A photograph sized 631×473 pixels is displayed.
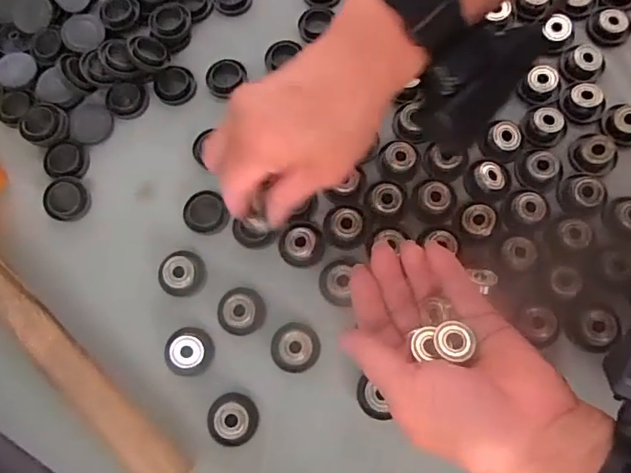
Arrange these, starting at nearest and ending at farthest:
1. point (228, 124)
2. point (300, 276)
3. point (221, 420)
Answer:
1. point (228, 124)
2. point (221, 420)
3. point (300, 276)

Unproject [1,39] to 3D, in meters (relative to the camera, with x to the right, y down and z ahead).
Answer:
(-0.262, -0.165, 0.423)

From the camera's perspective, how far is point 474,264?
0.343m

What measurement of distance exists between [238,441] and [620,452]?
0.688 ft

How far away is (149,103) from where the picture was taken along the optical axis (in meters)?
0.397

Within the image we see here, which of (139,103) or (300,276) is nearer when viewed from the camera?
(300,276)

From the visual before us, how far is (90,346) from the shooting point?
1.084 feet

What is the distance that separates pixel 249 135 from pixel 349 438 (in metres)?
0.202

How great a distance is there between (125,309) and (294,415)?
134 millimetres

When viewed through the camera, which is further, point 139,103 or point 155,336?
point 139,103

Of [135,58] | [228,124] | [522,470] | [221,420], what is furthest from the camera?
[135,58]

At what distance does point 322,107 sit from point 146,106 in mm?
200

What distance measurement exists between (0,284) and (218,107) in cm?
19.5

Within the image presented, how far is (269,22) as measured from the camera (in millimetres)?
414

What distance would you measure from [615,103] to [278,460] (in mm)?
350

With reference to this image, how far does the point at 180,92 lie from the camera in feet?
1.303

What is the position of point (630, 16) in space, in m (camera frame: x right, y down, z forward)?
(0.250, -0.175, 0.401)

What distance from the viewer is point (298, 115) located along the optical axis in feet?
0.832

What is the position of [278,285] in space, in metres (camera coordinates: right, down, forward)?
(-0.026, 0.034, 0.351)

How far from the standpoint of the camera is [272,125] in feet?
0.831

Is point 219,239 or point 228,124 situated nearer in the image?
point 228,124

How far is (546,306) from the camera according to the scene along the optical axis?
332mm

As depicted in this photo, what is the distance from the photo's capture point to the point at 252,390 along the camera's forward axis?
331 millimetres
